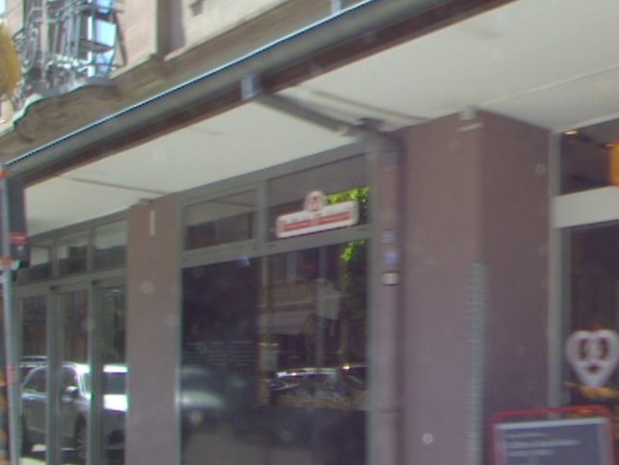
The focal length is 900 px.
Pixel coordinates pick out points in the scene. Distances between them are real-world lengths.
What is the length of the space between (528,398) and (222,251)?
315 centimetres

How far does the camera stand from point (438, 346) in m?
5.67

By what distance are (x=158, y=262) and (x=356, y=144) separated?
11.1 ft

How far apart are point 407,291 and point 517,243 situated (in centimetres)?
84

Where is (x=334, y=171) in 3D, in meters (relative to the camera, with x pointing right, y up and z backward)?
(0.23, 0.48, -7.61)

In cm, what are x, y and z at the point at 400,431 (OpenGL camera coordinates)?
(60, -126, -590)

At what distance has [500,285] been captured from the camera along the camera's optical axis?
597cm

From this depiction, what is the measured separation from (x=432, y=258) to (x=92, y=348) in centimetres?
569

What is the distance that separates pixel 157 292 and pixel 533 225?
4201mm

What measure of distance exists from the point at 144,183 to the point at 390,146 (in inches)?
115

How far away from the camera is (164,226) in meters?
8.97

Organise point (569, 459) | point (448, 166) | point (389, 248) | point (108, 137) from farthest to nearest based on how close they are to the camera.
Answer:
point (108, 137), point (389, 248), point (448, 166), point (569, 459)

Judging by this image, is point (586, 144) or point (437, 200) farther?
point (437, 200)

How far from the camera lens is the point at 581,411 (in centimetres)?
640

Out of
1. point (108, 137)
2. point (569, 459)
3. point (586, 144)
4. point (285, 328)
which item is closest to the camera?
point (569, 459)

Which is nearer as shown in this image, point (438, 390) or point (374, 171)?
point (438, 390)

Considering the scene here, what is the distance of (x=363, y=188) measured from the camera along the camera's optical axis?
6.29 meters

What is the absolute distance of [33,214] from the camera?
33.6 ft

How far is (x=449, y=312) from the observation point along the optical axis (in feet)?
18.5

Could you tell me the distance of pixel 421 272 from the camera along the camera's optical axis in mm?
5881

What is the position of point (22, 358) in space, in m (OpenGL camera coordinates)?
(-3.55, -1.55, -12.07)

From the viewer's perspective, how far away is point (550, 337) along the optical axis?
19.1 ft

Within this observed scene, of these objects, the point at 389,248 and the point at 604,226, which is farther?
the point at 389,248
